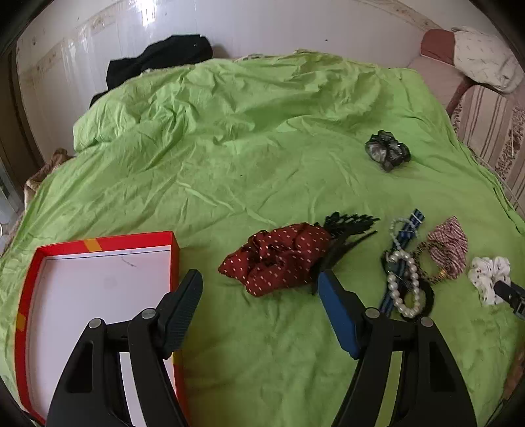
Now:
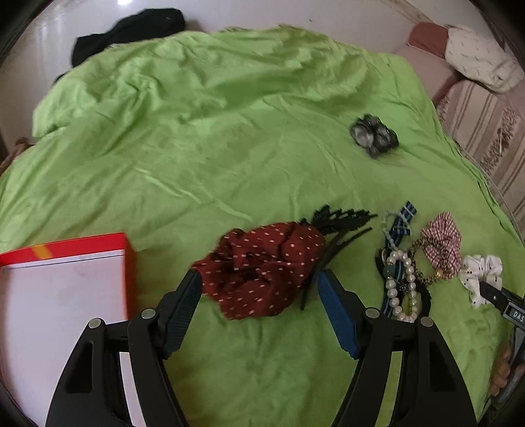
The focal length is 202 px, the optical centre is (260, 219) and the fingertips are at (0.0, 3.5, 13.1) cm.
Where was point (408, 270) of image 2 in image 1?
[411, 268]
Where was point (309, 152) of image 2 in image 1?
[327, 169]
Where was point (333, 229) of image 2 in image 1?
[340, 231]
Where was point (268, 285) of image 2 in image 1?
[283, 268]
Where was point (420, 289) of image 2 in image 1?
[424, 287]
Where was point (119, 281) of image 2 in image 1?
[167, 271]
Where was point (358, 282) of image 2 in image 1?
[362, 278]
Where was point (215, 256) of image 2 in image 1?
[245, 249]
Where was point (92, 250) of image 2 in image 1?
[142, 245]
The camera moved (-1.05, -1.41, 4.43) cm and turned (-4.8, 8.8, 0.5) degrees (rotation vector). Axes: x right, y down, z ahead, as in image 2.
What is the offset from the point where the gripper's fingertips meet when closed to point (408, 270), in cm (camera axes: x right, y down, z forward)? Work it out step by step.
Match in image 1: (411, 268)
Lens distortion: large, but it has little effect on this depth
Without the rotation = (411, 268) rotated by (4.8, -8.8, -0.5) degrees = (366, 246)
Parallax in x = 366 - 408 = -42 px
Pixels from centre = 366 - 260 = 106 px
Depth = (focal length * move right - pixels from centre * move ahead) / parallax = (202 * (-1.05) - 106 * 4.43) / (-42) = (-212.1 - 469.58) / (-42) = -681.68 / (-42) = 16.2 cm
Right of the camera: about 15.1 cm
Down from the camera: about 5.1 cm
Offset = (right, down, depth) - fingertips = (15.1, 5.1, 16.2) - (0.0, 3.5, 13.1) = (15.1, 1.6, 3.1) cm
Between the fingers? no
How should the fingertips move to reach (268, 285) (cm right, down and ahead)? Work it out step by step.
Match in image 1: (283, 268)
Lens distortion: small
Without the rotation = (283, 268) rotated by (4.8, -8.8, -0.5) degrees = (252, 250)
Parallax in y = 250 - 285 = -35 px
Pixels from centre = 250 - 219 = 31 px
Depth = (focal length * move down - pixels from centre * move ahead) / parallax = (202 * (-1.41) - 31 * 4.43) / (-35) = (-284.82 - 137.33) / (-35) = -422.15 / (-35) = 12.1 cm
Right of the camera = (x - centre x) * depth / focal length = (268 - 260) * 12.1 / 202 = 0.5 cm
Down from the camera = (y - centre y) * depth / focal length = (285 - 219) * 12.1 / 202 = 4.0 cm
Offset = (right, down, depth) - fingertips = (0.5, 4.0, 12.1) - (0.0, 3.5, 13.1) = (0.5, 0.5, -1.0) cm
Between the fingers? yes
